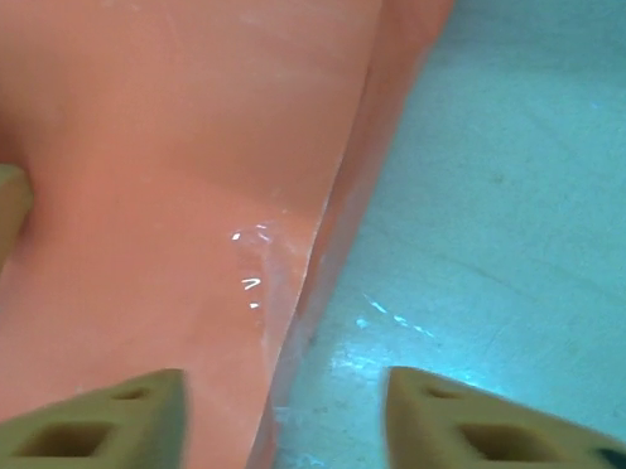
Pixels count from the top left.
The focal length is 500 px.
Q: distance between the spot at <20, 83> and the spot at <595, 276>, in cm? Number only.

20.6

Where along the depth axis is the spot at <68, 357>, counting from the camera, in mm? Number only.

173

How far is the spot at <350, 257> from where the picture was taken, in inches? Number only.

8.0

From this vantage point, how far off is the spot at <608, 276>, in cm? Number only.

17.9

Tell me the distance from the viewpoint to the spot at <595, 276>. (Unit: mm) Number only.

180

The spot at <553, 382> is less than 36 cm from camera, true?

Yep.

